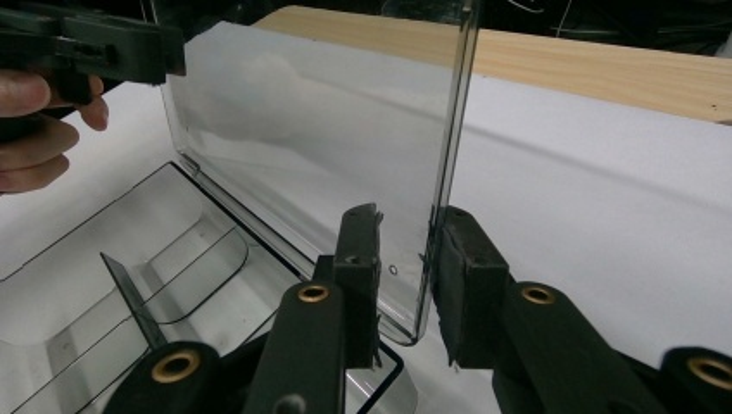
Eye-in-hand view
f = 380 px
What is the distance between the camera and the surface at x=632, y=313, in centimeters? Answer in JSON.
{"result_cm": 14.0}
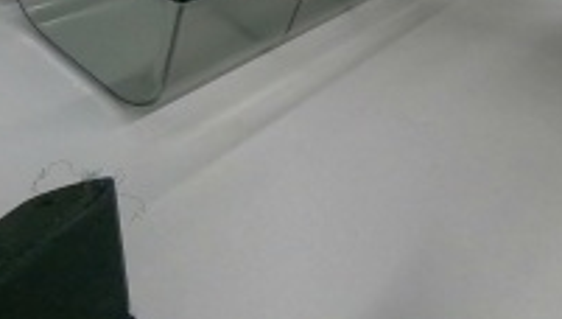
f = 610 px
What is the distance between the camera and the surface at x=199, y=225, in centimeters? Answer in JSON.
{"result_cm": 16.7}
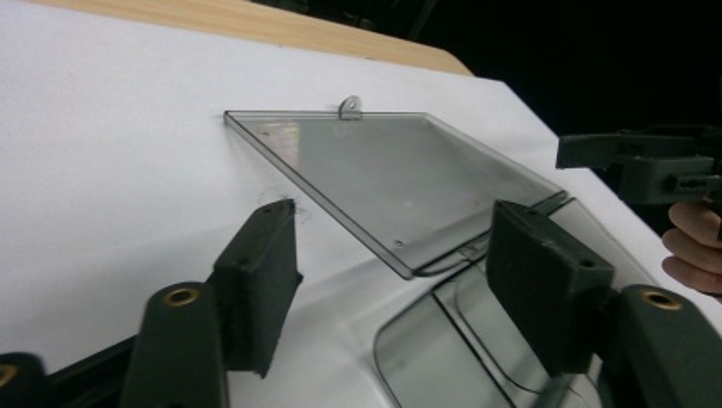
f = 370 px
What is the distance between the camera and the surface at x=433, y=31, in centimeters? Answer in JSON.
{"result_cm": 133.3}
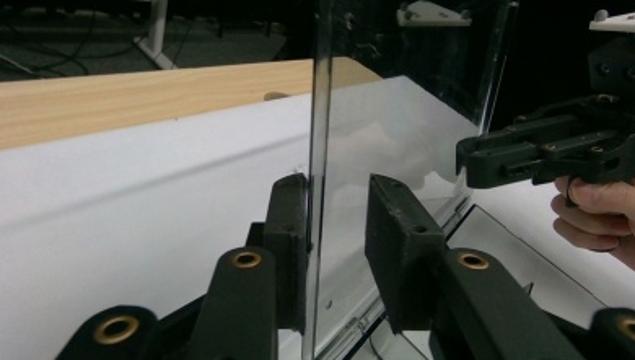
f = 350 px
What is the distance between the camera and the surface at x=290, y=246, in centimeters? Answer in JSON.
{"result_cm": 7.7}
